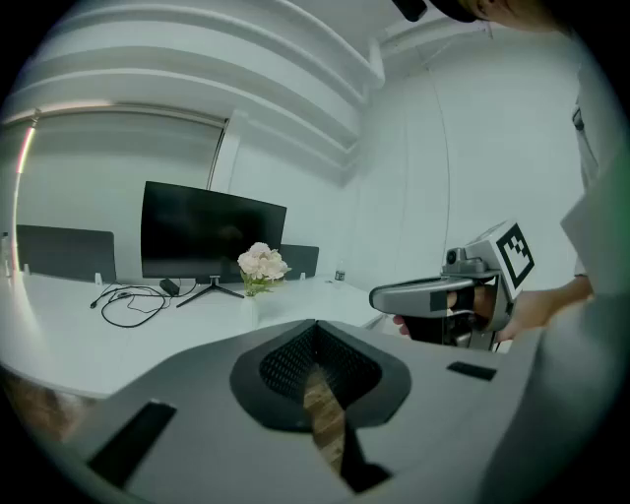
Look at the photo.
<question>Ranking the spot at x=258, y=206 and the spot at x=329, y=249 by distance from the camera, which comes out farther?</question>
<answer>The spot at x=329, y=249</answer>
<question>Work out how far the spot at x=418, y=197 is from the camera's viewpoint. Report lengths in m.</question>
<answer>0.876 meters</answer>
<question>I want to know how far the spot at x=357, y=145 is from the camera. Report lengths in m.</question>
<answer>1.197 meters</answer>
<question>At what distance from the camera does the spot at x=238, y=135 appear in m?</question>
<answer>0.654 meters</answer>
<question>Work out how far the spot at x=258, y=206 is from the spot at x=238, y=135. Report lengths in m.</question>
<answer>0.481 meters</answer>
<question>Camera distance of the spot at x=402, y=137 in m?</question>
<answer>0.927 meters</answer>
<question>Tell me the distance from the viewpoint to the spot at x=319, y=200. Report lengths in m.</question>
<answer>1.138 meters</answer>
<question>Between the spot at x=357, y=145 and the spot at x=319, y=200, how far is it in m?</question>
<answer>0.700 meters</answer>
